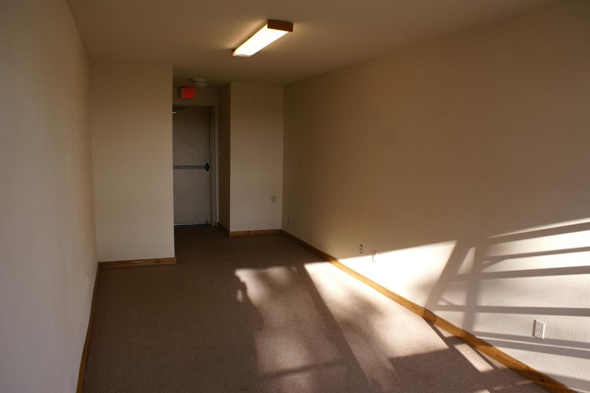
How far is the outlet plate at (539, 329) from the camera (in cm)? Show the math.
Opposite edges: (539, 320), (538, 338)
Physical size ≈ 11.7 cm
Size in the image = √((539 - 538)² + (338 - 320)²) = 18 px
Focal length ≈ 440 px
Distance = focal length · physical size / size in the image = 440 · 11.7 / 18 = 286.0 cm
